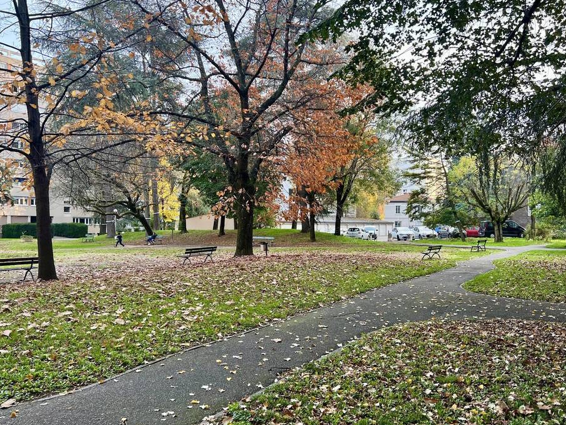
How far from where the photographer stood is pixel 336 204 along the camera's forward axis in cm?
3349

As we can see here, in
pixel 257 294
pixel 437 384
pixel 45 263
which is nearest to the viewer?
pixel 437 384

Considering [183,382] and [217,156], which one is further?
[217,156]

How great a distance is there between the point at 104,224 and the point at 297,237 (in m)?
27.3

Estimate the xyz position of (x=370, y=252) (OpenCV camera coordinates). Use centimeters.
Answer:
(485, 224, 2164)

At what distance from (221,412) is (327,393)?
112 centimetres

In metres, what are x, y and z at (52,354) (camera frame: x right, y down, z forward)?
(-3.04, 1.88, 5.31)

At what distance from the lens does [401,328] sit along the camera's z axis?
6.64 m

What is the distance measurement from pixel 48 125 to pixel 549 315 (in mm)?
17839

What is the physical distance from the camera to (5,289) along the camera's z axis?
9.56 m

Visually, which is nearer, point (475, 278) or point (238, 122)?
point (475, 278)

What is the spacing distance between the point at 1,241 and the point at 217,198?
21.7 metres

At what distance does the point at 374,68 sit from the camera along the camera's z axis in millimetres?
9004

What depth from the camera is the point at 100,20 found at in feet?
40.5

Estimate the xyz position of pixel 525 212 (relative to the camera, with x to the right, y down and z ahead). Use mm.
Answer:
(29485, -30, 46699)

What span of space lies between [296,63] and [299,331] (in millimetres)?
10541

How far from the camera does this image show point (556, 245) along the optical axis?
87.1 ft

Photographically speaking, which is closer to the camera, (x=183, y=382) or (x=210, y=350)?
(x=183, y=382)

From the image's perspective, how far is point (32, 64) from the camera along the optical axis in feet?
27.7

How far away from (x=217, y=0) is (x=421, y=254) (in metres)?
15.9

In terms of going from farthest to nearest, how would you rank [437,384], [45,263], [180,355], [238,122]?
[238,122]
[45,263]
[180,355]
[437,384]

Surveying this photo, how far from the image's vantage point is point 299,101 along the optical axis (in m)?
14.8

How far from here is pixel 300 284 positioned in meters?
10.4
